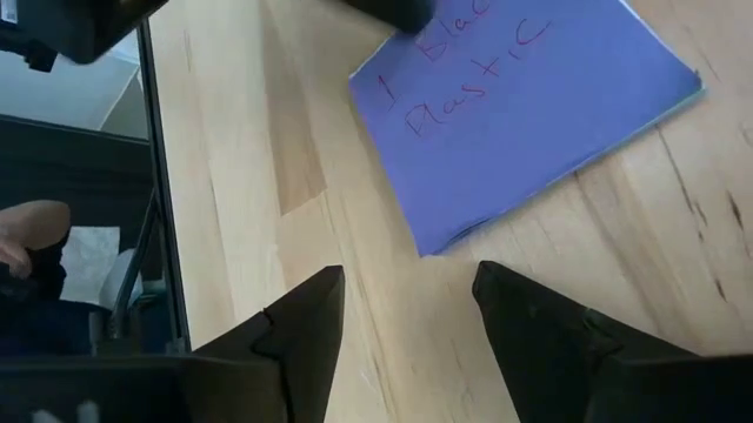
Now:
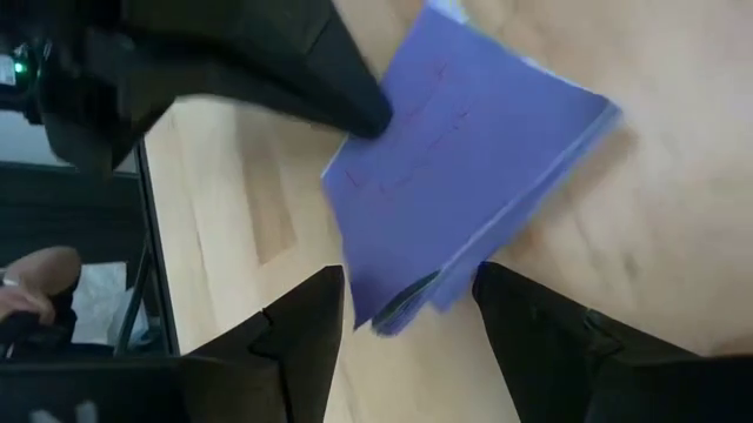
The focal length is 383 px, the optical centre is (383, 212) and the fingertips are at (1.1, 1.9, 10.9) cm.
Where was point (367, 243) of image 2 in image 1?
[408, 181]
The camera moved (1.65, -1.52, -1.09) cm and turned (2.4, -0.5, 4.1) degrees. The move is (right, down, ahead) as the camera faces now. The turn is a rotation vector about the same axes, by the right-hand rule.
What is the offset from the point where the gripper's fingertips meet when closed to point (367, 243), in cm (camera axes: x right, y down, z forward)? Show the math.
In image 1: (408, 181)
Lens distortion: small
Without the rotation = (408, 181) rotated by (-2.4, 0.5, -4.1) degrees = (410, 195)
Disparity in y = 195 − 243 = -48 px
Pixels from centre = 195 − 212 = -17 px
Depth = (focal length × move down − pixels from centre × move ahead) / disparity = (383 × (-1.52) − (-17) × (-1.09)) / (-48) = (-582.16 − 18.53) / (-48) = -600.69 / (-48) = 12.5 cm
Right of the camera = (x − centre x) × depth / focal length = (367 − 383) × 12.5 / 383 = -0.5 cm
Down from the camera = (y − centre y) × depth / focal length = (243 − 212) × 12.5 / 383 = 1.0 cm
Offset = (right, down, depth) − fingertips = (-0.5, 1.0, 12.5) − (1.1, 1.9, 10.9) = (-1.6, -0.9, 1.6) cm
Would the fingertips close on that exact spot? no
